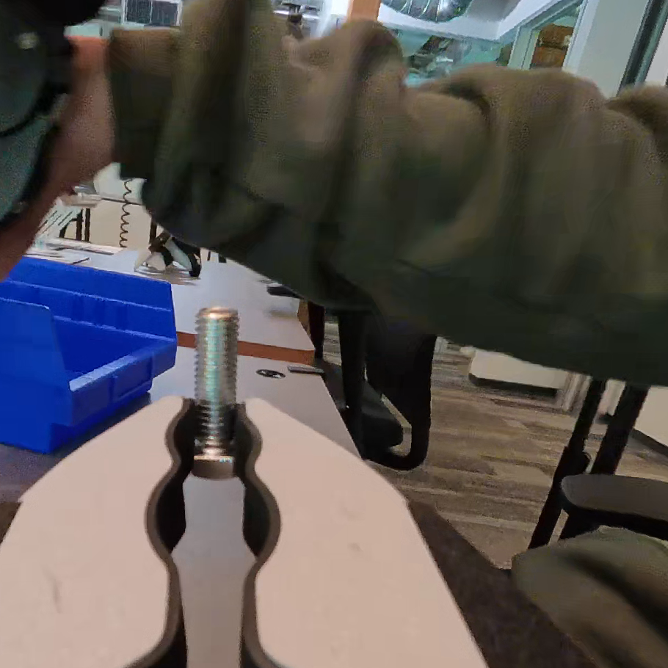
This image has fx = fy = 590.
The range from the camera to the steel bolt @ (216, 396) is 12.8 cm.
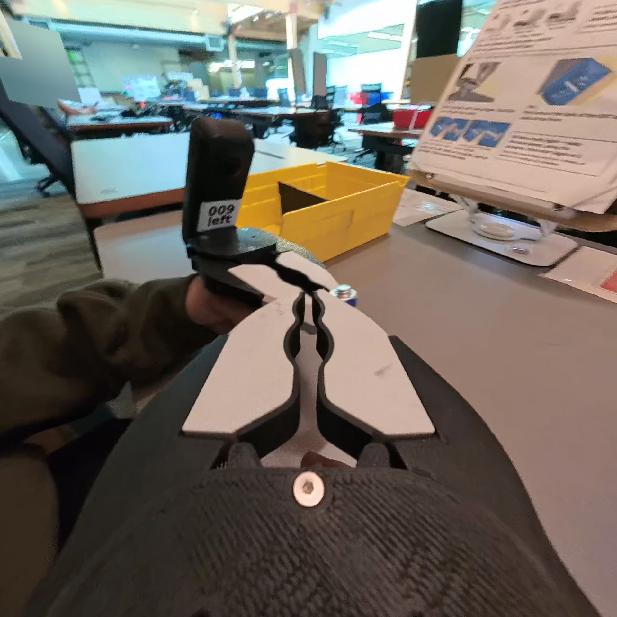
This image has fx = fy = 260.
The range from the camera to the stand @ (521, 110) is 37.3 cm.
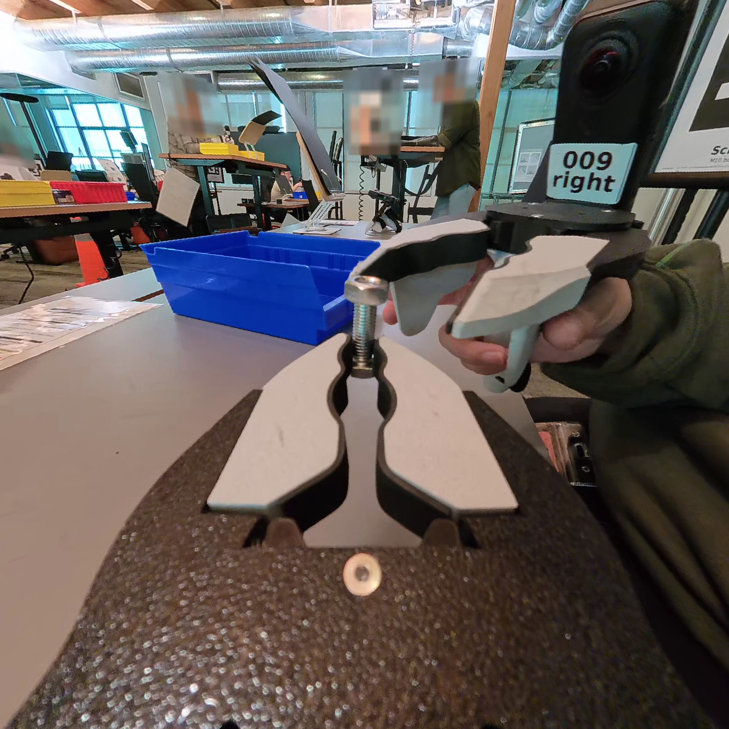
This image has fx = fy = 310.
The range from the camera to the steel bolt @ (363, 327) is 12.8 cm.
